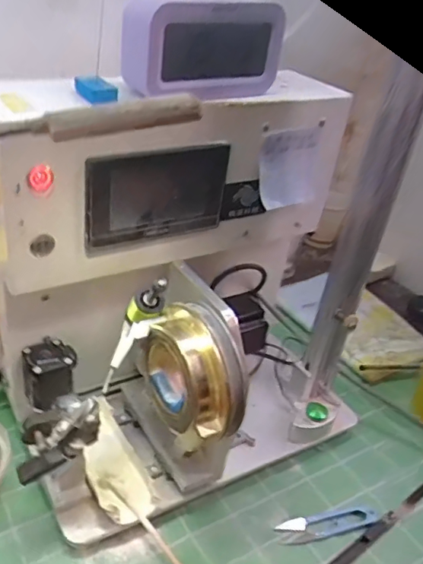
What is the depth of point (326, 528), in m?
0.52
